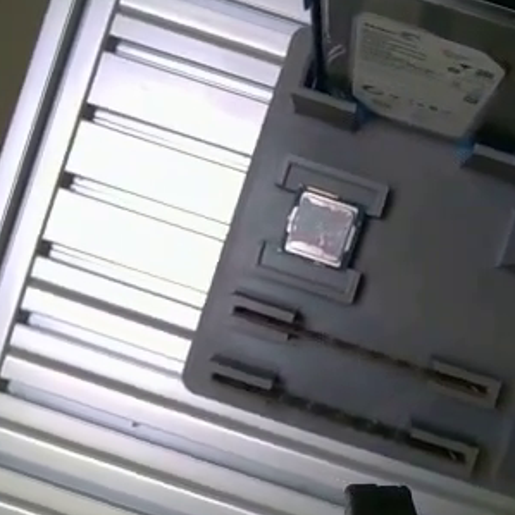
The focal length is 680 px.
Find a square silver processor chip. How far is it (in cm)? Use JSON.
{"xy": [322, 224], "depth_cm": 35.1}
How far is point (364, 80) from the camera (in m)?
0.307
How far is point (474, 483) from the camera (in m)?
0.365
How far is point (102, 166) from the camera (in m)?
0.370
